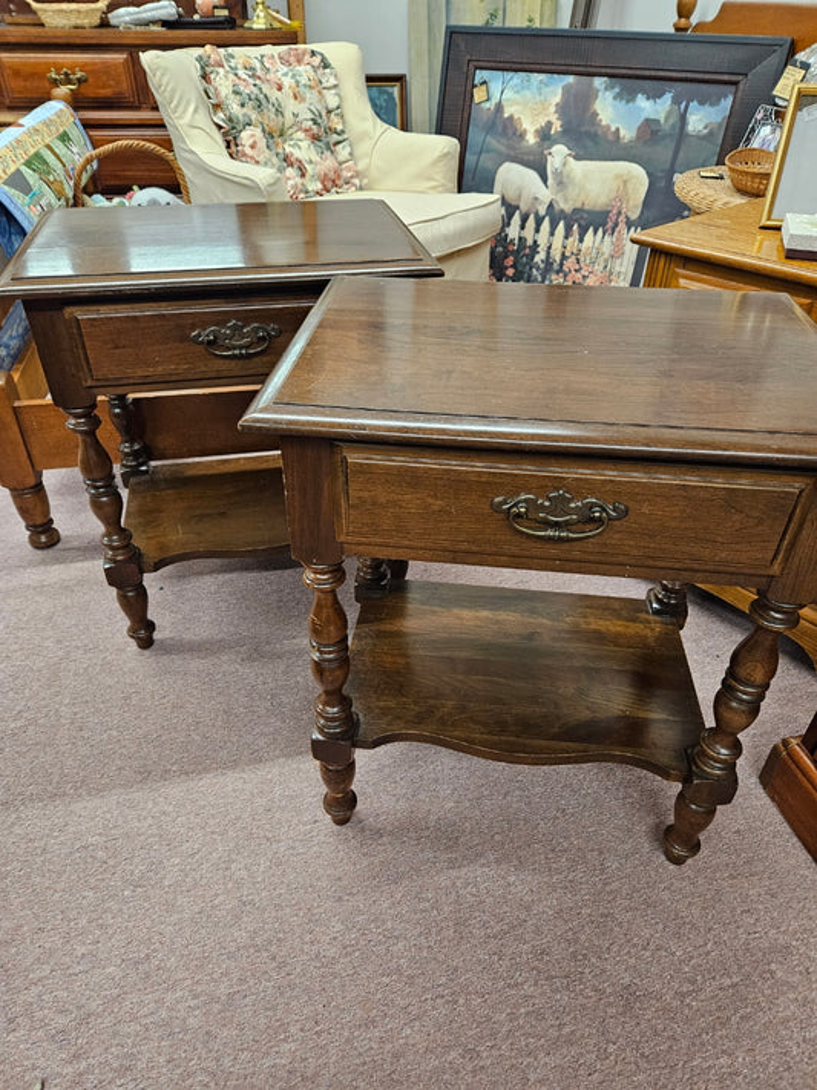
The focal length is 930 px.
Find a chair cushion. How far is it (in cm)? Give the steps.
Pixel: (442, 216)
Edge pixels: (327, 198), (498, 227)
Size in the image = √((498 − 327)² + (227 − 198)²) = 173 px
Actual size ≈ 43.7 cm
Distance = focal length × actual size ÷ size in the image = 930 × 43.7 ÷ 173 = 234.9 cm
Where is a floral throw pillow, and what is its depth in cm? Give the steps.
Pixel: (282, 115)
Edge pixels: (213, 46), (353, 189)
Size in the image = √((353 − 213)² + (189 − 46)²) = 200 px
Actual size ≈ 52.2 cm
Distance = focal length × actual size ÷ size in the image = 930 × 52.2 ÷ 200 = 242.7 cm
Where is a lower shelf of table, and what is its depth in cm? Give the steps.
Pixel: (524, 678)
Edge pixels: (353, 653), (696, 699)
Size in the image = √((696 − 353)² + (699 − 653)²) = 346 px
Actual size ≈ 49.9 cm
Distance = focal length × actual size ÷ size in the image = 930 × 49.9 ÷ 346 = 134.1 cm
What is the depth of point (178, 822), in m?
1.374
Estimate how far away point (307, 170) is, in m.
2.470
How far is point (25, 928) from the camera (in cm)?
126.2
